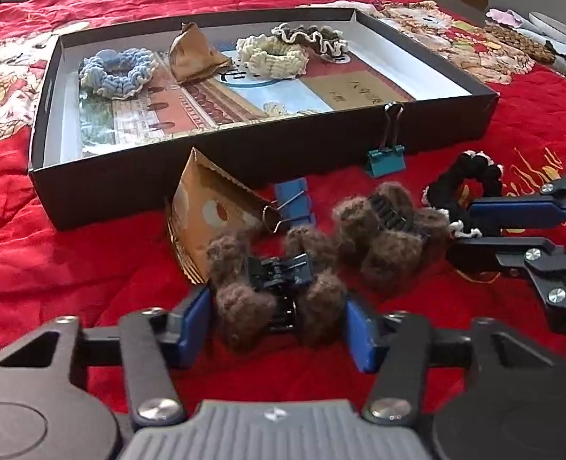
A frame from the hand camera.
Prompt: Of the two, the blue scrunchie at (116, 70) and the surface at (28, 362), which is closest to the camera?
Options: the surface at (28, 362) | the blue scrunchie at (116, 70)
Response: the surface at (28, 362)

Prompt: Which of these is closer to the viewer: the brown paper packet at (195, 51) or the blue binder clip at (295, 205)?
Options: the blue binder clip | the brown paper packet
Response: the blue binder clip

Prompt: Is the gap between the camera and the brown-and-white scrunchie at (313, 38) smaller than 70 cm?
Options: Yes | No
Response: Yes

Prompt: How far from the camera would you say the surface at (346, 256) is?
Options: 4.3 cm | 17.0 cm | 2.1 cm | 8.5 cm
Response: 17.0 cm

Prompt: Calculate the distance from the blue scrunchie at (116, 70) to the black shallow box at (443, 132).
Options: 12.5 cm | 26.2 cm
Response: 26.2 cm

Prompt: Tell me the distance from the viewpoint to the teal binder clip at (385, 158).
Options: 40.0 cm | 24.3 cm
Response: 24.3 cm

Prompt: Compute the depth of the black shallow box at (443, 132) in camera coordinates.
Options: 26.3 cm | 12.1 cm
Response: 26.3 cm

